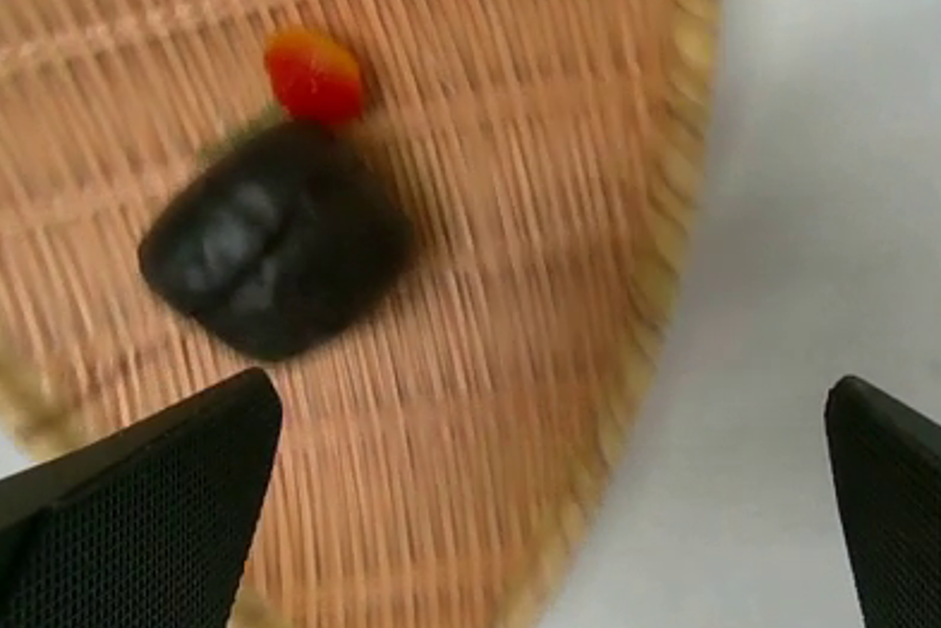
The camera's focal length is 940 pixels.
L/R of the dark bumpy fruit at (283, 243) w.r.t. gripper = left
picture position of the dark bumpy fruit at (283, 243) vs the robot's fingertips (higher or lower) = higher
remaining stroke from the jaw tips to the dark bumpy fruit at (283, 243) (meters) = 0.06
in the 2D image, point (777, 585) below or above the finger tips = below
